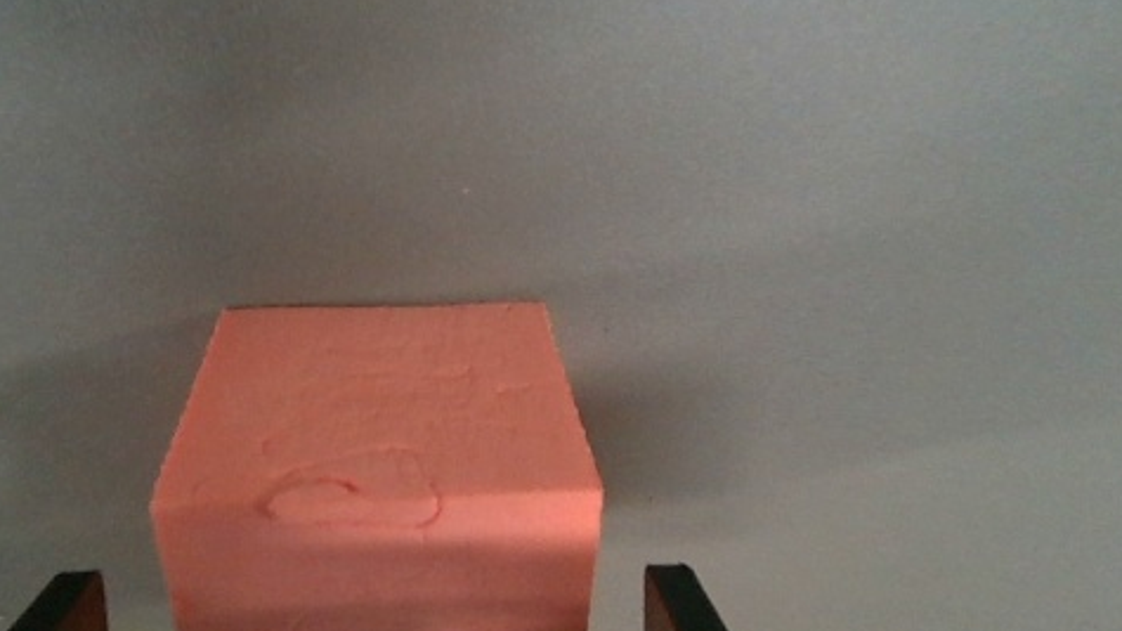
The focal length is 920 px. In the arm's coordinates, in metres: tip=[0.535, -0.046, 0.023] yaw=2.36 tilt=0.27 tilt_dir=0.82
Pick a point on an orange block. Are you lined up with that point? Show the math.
Orange block: at (376, 497)
Going straight down, the gripper lands at: (378, 587)
Offset right in the picture ≈ 0.002 m
Offset up in the picture ≈ 0.039 m
Picture right, in the arm's axes = (cos(yaw), sin(yaw)) = (cos(2.36), sin(2.36)) = (-0.710, 0.704)
Picture up, in the arm's axes = (-sin(yaw), cos(yaw)) = (-0.704, -0.710)
Move = offset right × picture right + offset up × picture up = 0.002 × (-0.710, 0.704) + 0.039 × (-0.704, -0.710) = (-0.029, -0.026) m
Target = tip + move = (0.535, -0.046) + (-0.029, -0.026) = (0.506, -0.072) m
Length of the move = √((-0.029)² + (-0.026)²) = 0.039 m
Lined up (within 0.02 m)? 0.039 ≥ 0.02, so no
